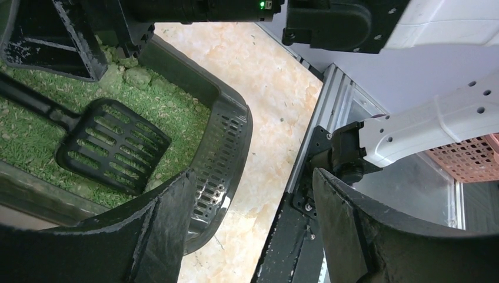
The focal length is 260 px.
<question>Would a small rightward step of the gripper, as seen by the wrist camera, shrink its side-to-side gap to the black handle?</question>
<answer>no</answer>
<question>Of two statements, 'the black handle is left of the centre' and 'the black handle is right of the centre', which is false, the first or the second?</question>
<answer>the second</answer>
